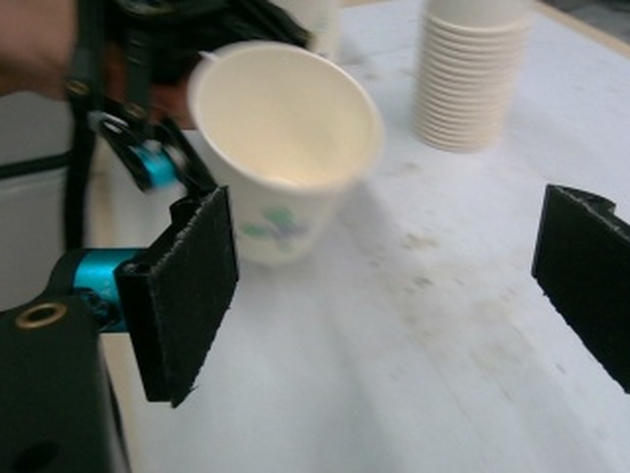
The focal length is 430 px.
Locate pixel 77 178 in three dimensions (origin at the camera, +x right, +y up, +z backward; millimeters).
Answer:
(-167, 41, -317)

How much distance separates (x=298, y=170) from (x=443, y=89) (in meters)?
0.161

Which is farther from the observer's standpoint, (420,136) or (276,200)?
(420,136)

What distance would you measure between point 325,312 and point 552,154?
22.1 cm

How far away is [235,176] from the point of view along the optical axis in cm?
17.1

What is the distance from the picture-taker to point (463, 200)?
28.9 centimetres

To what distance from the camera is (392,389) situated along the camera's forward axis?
204 mm

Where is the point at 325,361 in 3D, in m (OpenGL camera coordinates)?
(0.006, -0.063, -0.217)

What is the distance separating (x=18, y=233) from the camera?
4.116 feet

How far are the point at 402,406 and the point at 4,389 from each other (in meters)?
0.174

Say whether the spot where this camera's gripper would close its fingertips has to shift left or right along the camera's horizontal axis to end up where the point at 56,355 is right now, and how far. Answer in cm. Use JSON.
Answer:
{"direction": "left", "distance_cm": 5.3}

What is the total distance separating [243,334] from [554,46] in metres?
0.447

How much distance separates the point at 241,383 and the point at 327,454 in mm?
54

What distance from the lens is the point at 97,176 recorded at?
0.334 metres

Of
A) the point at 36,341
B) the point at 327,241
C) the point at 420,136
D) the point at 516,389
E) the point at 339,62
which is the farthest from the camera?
the point at 339,62

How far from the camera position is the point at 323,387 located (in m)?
0.208

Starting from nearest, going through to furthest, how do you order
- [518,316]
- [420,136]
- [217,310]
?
[217,310], [518,316], [420,136]

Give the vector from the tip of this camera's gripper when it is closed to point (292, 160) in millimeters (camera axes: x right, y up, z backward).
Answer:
(-28, 40, -83)

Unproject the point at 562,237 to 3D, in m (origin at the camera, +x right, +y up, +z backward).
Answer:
(0.057, 0.000, -0.094)

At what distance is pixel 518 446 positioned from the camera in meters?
0.181

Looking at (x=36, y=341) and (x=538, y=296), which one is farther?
(x=538, y=296)

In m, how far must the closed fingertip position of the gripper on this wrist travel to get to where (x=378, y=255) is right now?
0.152

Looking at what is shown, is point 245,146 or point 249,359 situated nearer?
point 245,146

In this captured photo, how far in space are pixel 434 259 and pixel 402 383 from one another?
0.270 ft

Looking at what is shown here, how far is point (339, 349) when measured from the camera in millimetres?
220

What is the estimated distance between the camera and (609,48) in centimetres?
43.3

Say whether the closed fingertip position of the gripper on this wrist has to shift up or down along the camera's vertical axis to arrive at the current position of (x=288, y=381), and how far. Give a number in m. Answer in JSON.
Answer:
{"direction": "down", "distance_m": 0.065}
